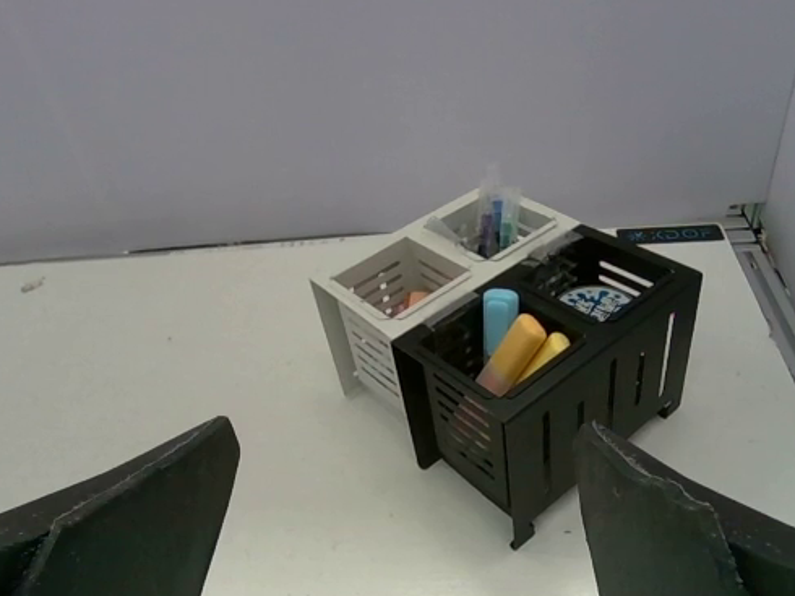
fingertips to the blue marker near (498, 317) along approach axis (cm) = 21
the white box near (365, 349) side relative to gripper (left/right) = left
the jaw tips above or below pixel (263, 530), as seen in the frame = above
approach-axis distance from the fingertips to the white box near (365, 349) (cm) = 24
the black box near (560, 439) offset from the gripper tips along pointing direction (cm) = 14
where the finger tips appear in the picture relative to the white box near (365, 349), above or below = below
